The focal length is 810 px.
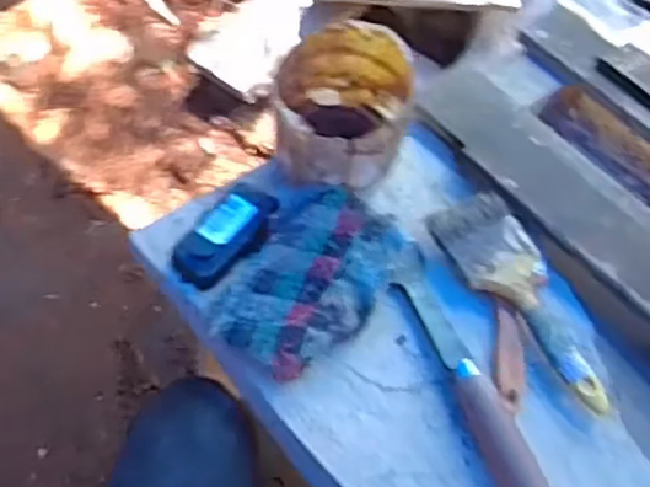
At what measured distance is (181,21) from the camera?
1744mm

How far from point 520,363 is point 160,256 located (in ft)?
1.04

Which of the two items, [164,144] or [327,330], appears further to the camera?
[164,144]

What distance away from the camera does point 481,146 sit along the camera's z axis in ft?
2.53

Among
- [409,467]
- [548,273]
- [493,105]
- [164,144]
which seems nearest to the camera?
[409,467]

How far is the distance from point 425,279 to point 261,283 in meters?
0.14

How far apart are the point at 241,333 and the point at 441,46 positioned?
1.31m

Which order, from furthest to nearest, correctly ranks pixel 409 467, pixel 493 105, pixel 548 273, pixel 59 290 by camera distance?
1. pixel 59 290
2. pixel 493 105
3. pixel 548 273
4. pixel 409 467

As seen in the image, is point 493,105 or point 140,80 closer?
point 493,105

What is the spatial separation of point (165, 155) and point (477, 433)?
1.06 m

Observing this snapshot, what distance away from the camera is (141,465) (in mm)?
632

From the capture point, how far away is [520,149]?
0.77 metres

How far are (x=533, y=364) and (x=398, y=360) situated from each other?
10.9cm

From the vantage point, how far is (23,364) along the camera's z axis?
52.28 inches

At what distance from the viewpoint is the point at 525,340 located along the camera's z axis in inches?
26.94

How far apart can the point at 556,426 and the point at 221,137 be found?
3.615 feet

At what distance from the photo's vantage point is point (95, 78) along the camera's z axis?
169.6 centimetres

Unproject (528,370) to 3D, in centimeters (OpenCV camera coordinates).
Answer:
(16.4, 10.3, 67.8)

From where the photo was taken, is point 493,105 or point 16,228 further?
point 16,228

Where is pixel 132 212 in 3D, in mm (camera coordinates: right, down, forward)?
(-362, -59, 1507)

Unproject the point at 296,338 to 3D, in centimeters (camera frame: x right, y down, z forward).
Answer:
(-2.3, 7.5, 65.0)

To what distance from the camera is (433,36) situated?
1822 millimetres

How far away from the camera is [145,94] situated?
1709 mm
